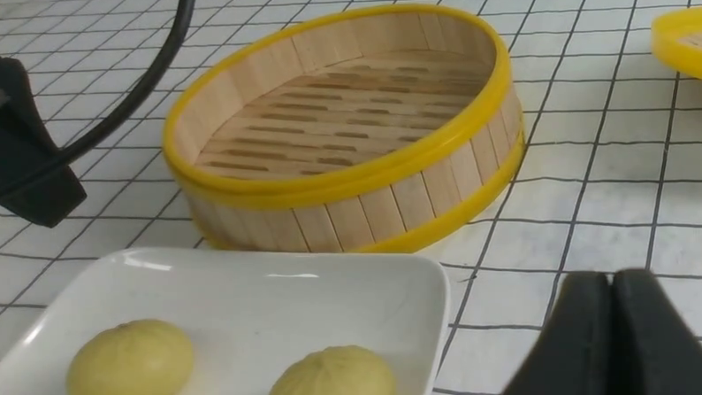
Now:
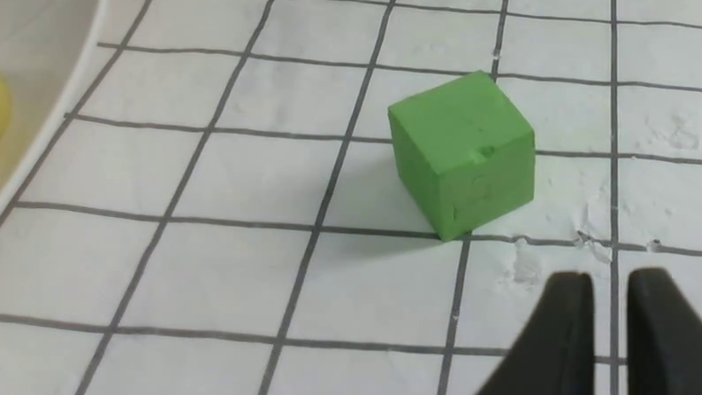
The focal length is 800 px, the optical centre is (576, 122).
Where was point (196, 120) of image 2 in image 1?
hidden
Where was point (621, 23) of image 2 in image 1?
out of view
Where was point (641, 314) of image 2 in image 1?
on the gripper
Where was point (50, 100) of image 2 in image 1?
[420, 381]
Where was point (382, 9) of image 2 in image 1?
hidden
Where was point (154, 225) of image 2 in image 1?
out of view
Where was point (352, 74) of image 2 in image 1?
hidden
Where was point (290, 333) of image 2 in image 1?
out of view
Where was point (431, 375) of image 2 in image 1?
out of view
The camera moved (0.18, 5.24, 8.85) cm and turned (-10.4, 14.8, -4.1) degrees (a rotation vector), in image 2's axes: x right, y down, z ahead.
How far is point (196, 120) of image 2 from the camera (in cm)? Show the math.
Same point in image 1: hidden, so can't triangulate
Depth by eye ≈ 29.1 cm
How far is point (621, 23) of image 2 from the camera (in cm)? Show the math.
Same point in image 1: out of view, so can't triangulate
Depth by eye ≈ 34.6 cm
